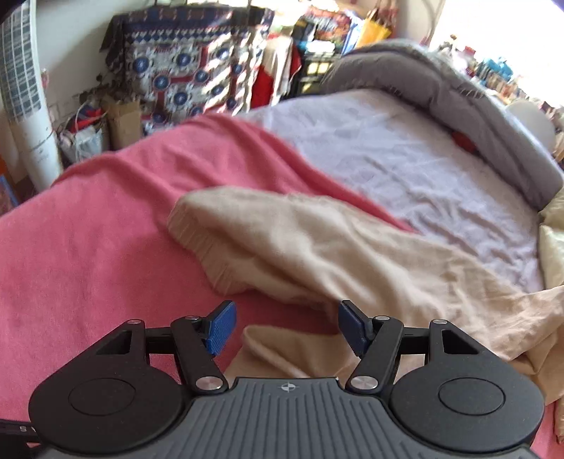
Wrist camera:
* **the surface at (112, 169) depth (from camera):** 0.237 m
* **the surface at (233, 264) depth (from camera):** 0.194 m
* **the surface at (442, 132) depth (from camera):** 0.572 m
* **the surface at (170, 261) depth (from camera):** 0.207 m
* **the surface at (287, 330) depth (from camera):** 0.190 m
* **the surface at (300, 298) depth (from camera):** 0.186 m
